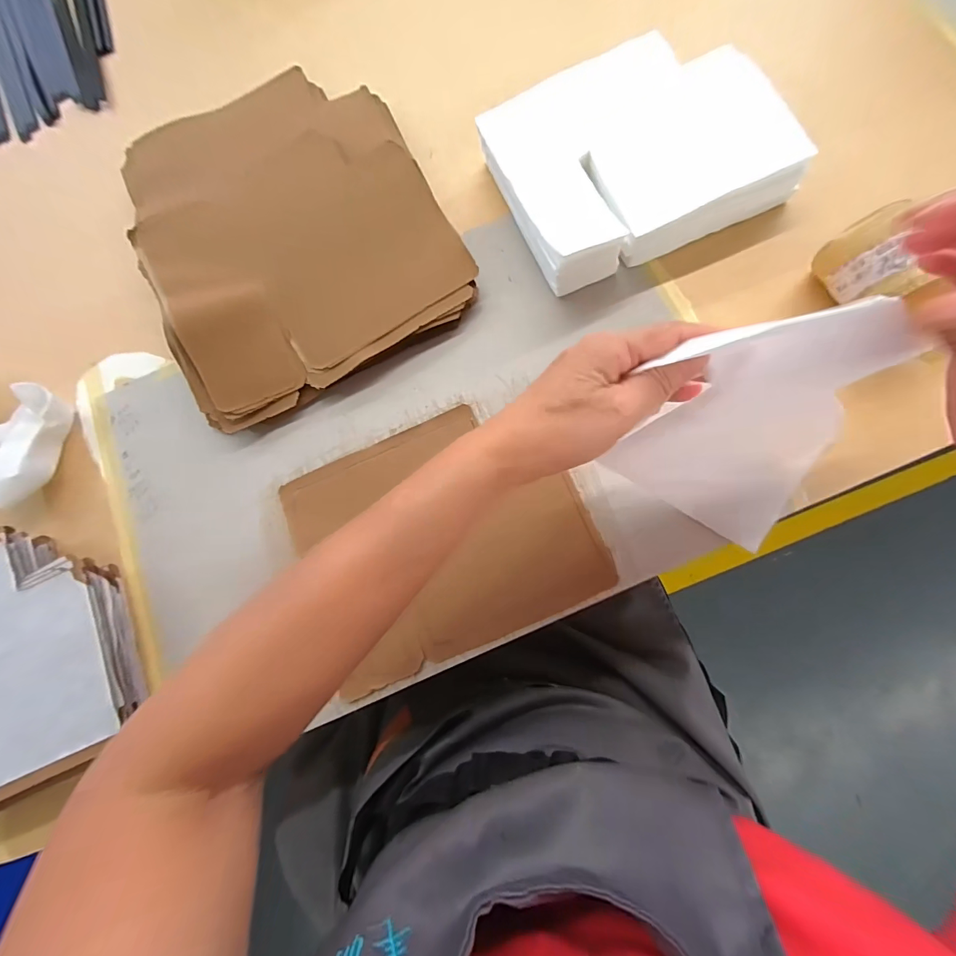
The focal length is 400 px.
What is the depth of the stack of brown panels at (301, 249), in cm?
37.0
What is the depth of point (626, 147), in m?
0.338
